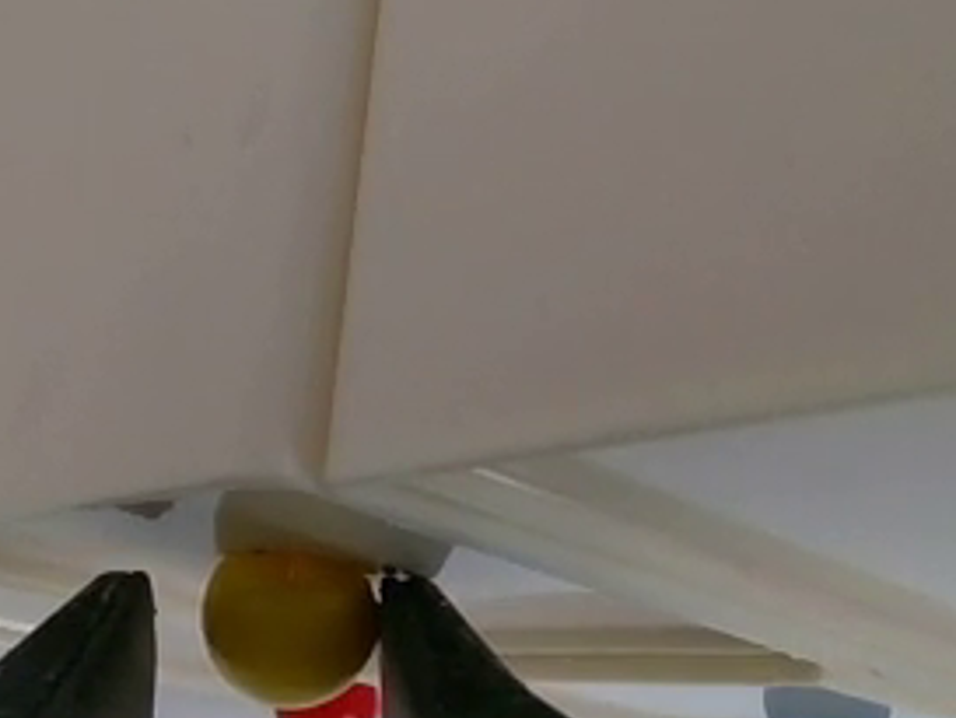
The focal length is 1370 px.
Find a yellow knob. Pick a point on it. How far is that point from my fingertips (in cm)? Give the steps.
Where the fingertips would meet: pixel (253, 603), depth ≈ 14.9 cm
Yellow knob: pixel (285, 611), depth ≈ 14.0 cm
Ahead = object depth − fingertip depth = 14.0 − 14.9 = -0.9 cm
Right of the fingertips ≈ 0.4 cm
Down from the fingertips ≈ 0.0 cm
Distance = √(ahead² + right² + down²) = √((-0.9)² + 0.4² + 0.0²) = 1.0 cm
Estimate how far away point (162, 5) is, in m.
0.124
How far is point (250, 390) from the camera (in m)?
0.098
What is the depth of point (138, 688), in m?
0.143
